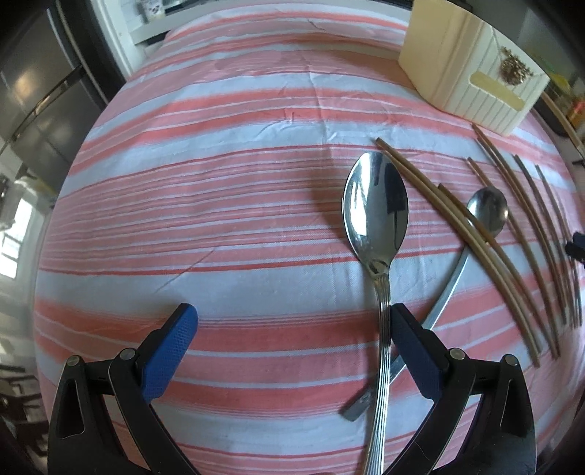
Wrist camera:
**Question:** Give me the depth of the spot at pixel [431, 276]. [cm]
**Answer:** 11.2 cm

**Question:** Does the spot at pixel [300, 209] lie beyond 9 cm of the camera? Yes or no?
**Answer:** yes

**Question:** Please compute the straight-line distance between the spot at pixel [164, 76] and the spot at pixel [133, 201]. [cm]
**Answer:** 20.7 cm

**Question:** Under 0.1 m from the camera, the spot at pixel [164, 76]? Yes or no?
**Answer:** no

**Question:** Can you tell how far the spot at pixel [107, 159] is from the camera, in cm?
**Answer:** 15.1 cm

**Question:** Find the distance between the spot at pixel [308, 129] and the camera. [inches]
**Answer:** 5.9 in

